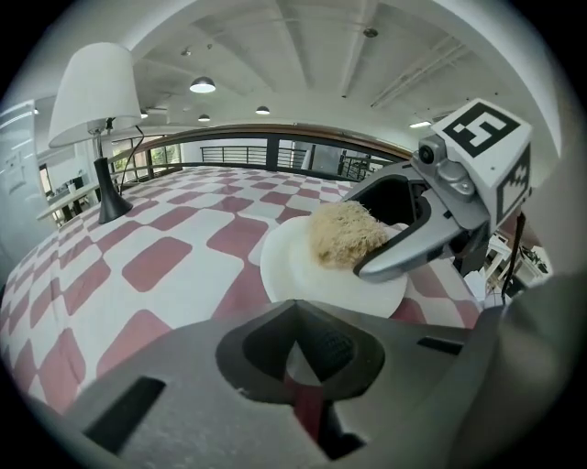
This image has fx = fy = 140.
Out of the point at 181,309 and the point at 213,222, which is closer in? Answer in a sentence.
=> Of the two, the point at 181,309 and the point at 213,222, the one nearest the camera is the point at 181,309.
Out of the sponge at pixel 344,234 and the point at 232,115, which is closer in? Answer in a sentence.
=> Of the two, the sponge at pixel 344,234 and the point at 232,115, the one nearest the camera is the sponge at pixel 344,234.
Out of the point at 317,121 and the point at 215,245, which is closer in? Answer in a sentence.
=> Of the two, the point at 317,121 and the point at 215,245, the one nearest the camera is the point at 215,245.
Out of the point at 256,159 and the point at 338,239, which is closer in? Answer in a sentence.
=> Of the two, the point at 256,159 and the point at 338,239, the one nearest the camera is the point at 338,239.
